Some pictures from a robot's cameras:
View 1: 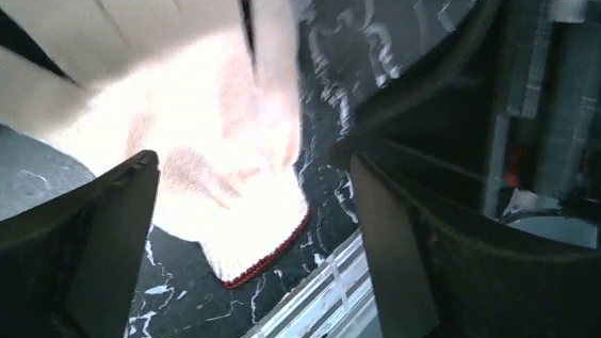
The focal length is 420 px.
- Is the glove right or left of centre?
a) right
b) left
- b
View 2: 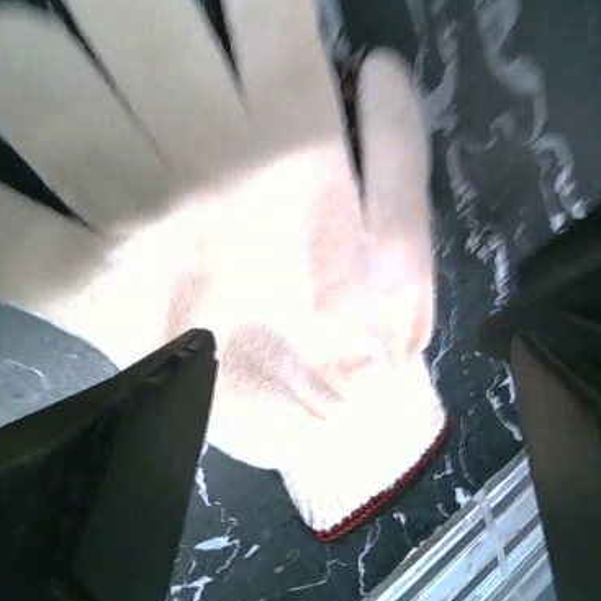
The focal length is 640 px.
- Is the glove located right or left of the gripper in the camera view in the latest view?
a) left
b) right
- a
